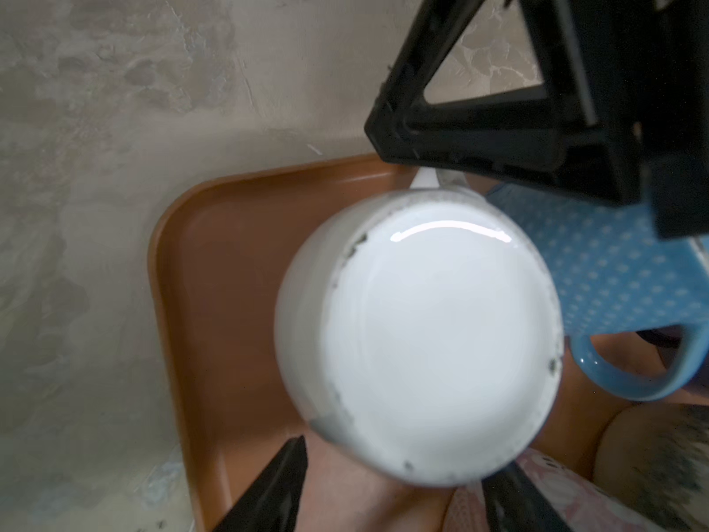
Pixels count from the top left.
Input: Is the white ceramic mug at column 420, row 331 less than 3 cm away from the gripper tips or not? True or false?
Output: False
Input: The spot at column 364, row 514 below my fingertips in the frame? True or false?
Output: True
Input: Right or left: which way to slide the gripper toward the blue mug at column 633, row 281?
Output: right
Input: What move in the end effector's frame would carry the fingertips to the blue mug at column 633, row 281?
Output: 7.5 cm right, 4.0 cm up, 1.6 cm forward
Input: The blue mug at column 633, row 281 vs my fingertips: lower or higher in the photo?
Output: Higher
